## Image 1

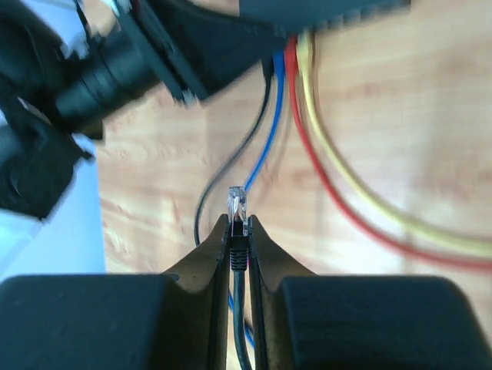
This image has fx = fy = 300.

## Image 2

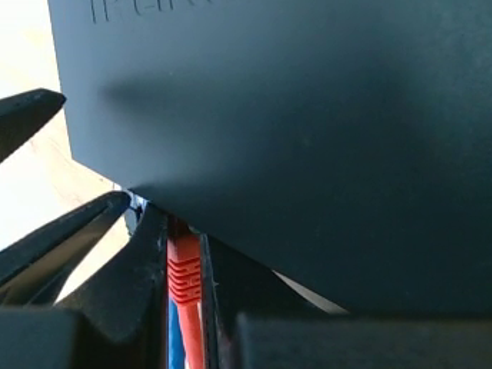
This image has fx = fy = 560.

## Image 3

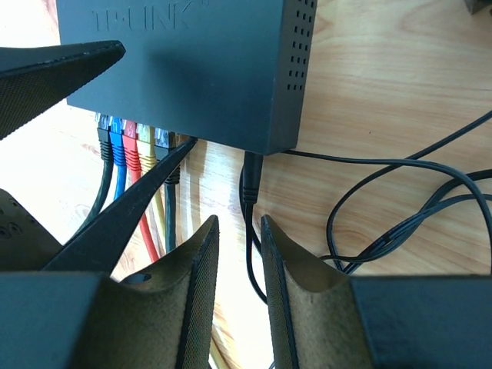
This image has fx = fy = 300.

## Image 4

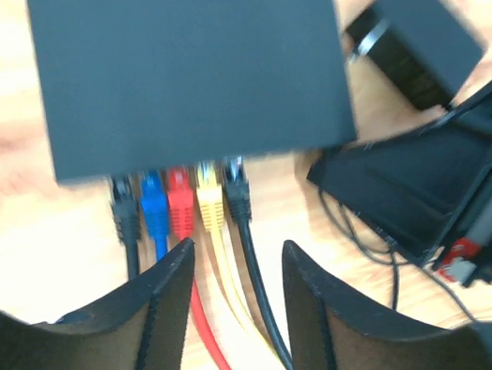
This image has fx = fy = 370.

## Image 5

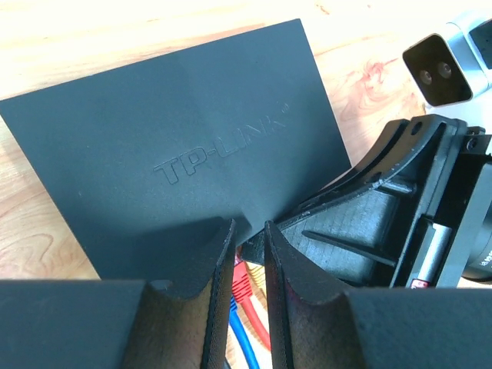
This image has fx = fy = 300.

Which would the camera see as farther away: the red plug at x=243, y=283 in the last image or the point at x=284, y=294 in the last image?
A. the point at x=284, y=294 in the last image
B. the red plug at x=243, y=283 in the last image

B.

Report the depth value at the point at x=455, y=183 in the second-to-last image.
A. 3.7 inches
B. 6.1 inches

B.

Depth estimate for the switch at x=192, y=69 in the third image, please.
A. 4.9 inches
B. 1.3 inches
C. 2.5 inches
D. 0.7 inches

A.

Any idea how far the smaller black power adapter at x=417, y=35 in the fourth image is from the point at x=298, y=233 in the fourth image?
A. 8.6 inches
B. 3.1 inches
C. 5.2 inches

C.

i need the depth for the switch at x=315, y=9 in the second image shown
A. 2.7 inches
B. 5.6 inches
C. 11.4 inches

A.

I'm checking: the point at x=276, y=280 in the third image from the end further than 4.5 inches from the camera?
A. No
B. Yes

A.

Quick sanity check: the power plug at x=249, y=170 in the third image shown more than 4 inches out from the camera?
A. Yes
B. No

A.

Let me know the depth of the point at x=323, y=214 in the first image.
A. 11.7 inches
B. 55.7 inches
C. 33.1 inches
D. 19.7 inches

A.

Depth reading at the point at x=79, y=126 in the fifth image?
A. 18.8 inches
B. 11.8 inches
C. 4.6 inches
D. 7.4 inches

C.

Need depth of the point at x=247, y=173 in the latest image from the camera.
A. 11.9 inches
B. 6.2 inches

B.

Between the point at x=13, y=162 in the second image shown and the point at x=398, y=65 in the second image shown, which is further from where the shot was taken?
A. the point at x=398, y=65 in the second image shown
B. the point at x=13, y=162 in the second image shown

B.

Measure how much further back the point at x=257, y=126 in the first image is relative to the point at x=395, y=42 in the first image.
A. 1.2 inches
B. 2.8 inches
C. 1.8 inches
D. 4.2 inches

D.

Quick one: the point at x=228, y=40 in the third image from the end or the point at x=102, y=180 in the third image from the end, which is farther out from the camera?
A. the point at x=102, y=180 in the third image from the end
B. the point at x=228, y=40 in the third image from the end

A.

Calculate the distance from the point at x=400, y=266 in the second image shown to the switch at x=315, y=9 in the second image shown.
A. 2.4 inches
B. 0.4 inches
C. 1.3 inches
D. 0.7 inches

C.

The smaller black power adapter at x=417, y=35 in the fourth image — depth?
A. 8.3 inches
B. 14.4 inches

A.

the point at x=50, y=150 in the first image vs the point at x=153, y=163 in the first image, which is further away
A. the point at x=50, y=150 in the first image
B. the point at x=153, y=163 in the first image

B.

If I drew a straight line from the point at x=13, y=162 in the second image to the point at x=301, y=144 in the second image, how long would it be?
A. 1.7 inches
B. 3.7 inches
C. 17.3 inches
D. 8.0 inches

C.

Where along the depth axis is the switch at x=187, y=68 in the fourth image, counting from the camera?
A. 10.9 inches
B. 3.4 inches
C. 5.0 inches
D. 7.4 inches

D.

